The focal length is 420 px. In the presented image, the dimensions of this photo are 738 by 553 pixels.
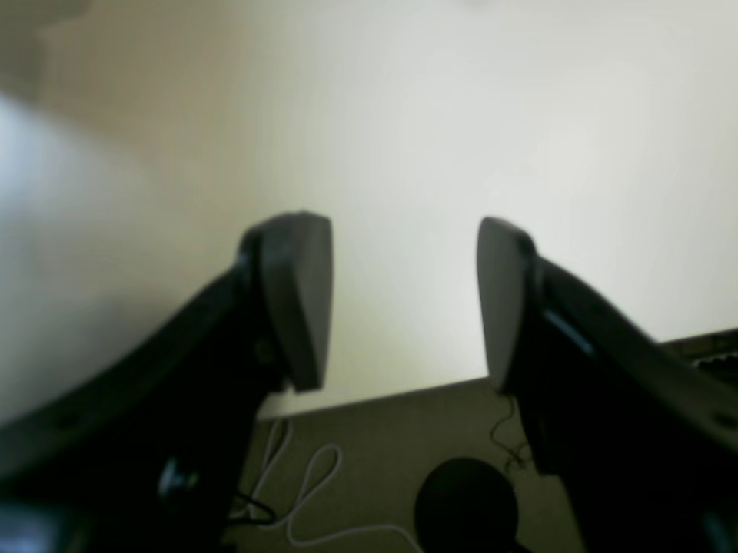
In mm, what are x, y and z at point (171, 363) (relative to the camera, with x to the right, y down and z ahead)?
(-30, 13, 68)

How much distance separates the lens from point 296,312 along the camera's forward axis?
3.39 inches

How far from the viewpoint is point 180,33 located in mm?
208

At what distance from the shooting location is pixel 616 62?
0.26 metres

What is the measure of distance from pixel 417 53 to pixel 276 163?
4.11 inches

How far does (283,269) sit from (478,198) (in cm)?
15.9

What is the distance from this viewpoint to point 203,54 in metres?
0.21

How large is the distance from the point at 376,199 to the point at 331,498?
2.514 ft

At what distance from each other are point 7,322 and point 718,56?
0.44m

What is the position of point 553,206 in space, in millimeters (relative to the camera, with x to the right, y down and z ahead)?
(102, -39, 225)

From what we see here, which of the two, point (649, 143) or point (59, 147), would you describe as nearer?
point (59, 147)

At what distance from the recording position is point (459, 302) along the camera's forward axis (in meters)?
0.20

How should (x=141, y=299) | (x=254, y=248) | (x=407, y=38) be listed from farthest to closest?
(x=407, y=38) > (x=141, y=299) > (x=254, y=248)

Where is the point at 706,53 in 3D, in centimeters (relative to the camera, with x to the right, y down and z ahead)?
(24.0, -16.0, 27.9)

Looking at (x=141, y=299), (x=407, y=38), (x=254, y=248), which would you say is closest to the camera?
(x=254, y=248)

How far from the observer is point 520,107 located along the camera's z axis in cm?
23.6

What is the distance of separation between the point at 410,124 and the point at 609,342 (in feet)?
0.59

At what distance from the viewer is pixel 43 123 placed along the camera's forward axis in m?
0.19

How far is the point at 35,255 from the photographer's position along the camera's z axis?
176 millimetres

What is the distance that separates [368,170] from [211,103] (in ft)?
0.26

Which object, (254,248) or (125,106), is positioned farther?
(125,106)

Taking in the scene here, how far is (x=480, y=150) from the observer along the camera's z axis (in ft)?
0.73

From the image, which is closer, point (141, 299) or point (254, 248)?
point (254, 248)
